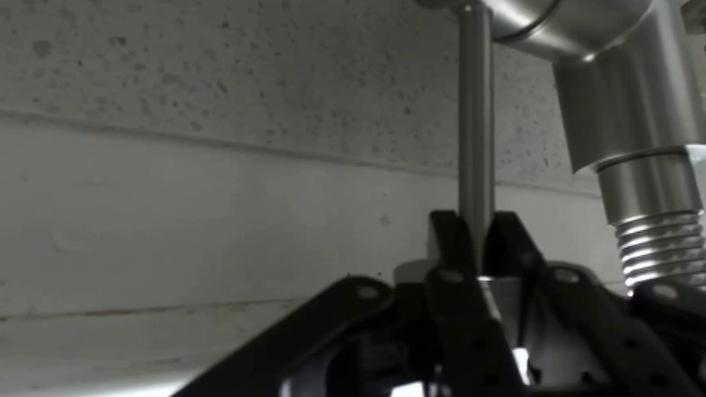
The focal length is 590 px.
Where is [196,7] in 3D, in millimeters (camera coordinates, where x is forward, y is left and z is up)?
(183, 49, 60)

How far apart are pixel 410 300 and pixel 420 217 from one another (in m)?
0.116

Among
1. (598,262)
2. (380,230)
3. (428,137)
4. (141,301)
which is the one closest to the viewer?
(141,301)

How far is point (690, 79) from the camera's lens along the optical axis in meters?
0.204

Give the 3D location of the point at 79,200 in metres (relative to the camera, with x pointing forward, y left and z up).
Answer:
(0.153, 0.070, 0.000)

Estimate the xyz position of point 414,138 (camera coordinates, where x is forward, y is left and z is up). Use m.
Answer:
(0.240, -0.025, 0.024)

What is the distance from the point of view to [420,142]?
242 millimetres

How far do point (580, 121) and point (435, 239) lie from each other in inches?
3.58

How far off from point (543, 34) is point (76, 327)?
15.9cm

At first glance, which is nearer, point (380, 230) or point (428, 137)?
point (380, 230)

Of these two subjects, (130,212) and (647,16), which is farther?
(647,16)

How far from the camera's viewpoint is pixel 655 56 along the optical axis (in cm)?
20.0

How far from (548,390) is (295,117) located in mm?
134

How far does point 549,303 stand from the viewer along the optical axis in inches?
4.31

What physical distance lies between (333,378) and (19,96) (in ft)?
0.343

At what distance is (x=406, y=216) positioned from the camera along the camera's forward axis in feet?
0.762

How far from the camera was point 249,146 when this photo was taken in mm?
189

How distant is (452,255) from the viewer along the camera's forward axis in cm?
13.5

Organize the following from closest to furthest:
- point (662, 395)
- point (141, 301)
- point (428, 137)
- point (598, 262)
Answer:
point (662, 395)
point (141, 301)
point (428, 137)
point (598, 262)

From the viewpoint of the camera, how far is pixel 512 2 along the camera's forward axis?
0.565 feet

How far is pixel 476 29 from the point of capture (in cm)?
17.1

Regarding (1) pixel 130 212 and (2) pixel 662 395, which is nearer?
(2) pixel 662 395

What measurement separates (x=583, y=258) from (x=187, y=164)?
22.1cm
